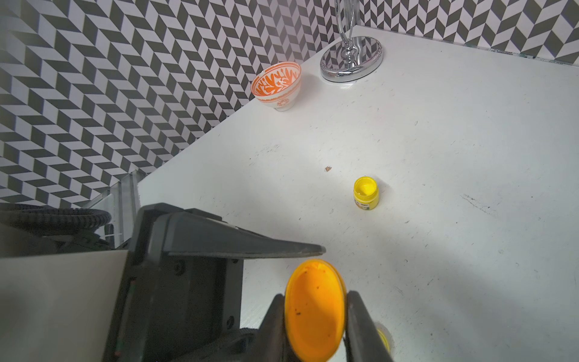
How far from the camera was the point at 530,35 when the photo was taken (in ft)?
1.12

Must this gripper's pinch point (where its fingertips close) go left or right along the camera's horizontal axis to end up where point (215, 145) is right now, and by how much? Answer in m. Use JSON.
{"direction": "left", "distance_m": 0.201}

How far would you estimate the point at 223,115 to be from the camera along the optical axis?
0.54 metres

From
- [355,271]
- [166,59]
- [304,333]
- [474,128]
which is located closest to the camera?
[304,333]

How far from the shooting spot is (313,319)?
0.08m

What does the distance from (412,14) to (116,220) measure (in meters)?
0.78

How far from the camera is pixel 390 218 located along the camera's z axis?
27.0cm

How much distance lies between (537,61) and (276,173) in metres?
0.49

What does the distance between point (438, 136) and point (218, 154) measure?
41.5 centimetres

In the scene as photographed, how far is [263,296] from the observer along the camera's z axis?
255 mm

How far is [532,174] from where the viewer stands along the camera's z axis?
25.8 cm

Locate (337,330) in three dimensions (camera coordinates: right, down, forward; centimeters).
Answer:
(1.3, 5.3, 8.1)

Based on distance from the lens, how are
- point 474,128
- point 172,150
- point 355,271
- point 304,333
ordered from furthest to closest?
point 172,150, point 474,128, point 355,271, point 304,333

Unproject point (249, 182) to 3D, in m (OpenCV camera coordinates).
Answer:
(-0.100, -0.010, 0.370)

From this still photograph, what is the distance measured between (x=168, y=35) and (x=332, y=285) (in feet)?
1.73

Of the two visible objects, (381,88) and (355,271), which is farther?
(381,88)

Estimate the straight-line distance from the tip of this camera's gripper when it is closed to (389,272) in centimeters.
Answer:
17.6

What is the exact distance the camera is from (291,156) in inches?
14.93

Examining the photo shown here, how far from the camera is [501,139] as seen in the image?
0.968 feet

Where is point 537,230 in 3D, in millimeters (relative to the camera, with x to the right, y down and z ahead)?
(260, 42, 224)

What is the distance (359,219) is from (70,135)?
0.57 metres

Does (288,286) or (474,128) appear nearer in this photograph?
(288,286)

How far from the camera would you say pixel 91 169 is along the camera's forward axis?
445mm

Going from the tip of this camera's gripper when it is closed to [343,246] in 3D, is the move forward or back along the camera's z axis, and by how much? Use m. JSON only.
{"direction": "forward", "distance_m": 0.170}

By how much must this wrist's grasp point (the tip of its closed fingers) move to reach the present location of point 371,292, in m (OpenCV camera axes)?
(0.075, 0.059, 0.135)

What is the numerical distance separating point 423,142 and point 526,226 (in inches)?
6.23

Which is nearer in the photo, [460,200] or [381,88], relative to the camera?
[460,200]
